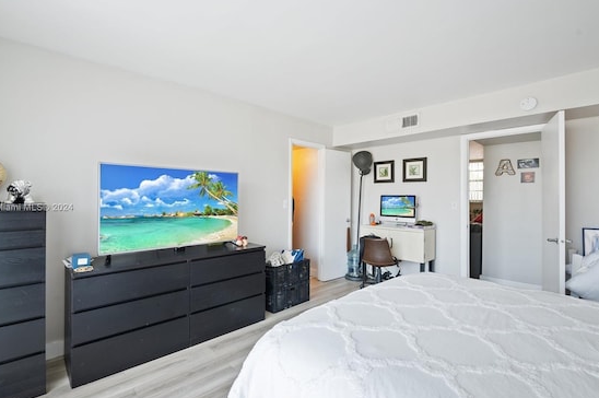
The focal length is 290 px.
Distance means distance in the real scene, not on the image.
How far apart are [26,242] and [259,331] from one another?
196 centimetres

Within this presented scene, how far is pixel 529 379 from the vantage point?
3.13ft

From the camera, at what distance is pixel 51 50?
223 cm

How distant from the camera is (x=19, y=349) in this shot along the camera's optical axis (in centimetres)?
168

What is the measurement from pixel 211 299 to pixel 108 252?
935 mm

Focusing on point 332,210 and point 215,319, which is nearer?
point 215,319

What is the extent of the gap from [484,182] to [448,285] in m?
3.30

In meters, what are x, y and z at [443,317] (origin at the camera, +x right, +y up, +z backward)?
(0.69, -0.58, -1.43)

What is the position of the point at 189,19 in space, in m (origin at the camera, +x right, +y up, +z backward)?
(-0.74, 1.20, -1.92)

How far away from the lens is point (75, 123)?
7.60ft

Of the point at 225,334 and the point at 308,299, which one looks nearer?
the point at 225,334

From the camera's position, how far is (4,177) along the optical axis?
1.89 m

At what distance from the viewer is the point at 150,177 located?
240cm

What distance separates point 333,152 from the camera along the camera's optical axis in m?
4.59

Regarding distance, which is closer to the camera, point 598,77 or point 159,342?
point 159,342

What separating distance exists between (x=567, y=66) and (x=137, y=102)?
3908 mm

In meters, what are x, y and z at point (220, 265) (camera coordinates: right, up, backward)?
(-0.74, -0.62, -2.61)

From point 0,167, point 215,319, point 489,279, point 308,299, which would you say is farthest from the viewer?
point 489,279

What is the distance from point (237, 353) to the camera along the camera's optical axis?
7.64ft

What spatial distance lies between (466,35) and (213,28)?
182 cm

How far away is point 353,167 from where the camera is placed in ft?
16.6

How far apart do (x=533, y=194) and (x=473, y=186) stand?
1.05 metres

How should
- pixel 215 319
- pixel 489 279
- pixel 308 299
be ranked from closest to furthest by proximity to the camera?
pixel 215 319 → pixel 308 299 → pixel 489 279
